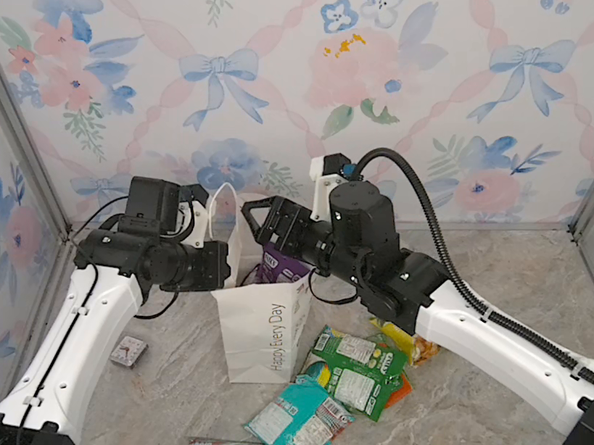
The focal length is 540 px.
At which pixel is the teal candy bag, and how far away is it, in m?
(303, 424), 0.897 m
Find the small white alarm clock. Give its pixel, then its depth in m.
(130, 350), 0.998 m
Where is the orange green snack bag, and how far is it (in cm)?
(406, 389), 95.1 cm
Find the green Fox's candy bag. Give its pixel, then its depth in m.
(363, 372), 0.946 m
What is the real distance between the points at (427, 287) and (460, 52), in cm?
58.7
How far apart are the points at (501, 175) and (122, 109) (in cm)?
79.3
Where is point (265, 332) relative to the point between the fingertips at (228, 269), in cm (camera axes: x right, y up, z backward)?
5.7, -9.7, -1.8
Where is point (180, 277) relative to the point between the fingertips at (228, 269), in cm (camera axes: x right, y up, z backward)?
-4.6, -1.3, 13.6
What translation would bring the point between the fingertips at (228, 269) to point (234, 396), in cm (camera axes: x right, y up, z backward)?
-0.4, -22.3, -13.6
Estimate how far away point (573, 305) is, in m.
1.096
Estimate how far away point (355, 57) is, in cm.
96.6
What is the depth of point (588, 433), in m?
0.460
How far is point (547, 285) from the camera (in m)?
1.135
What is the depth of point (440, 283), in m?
0.578
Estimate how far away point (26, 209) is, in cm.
113.4
